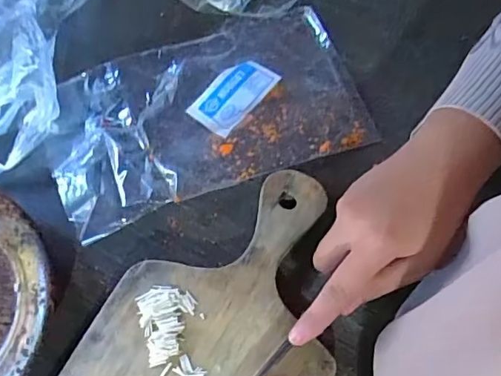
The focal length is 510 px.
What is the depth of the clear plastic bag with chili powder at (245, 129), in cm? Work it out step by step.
Opposite edges: (51, 173), (344, 67)
Actual size ≈ 24.6 cm
Apparent size = √((344 − 51)² + (173 − 67)²) = 312 px
Depth = focal length × actual size / apparent size = 510 × 24.6 / 312 = 40.2 cm
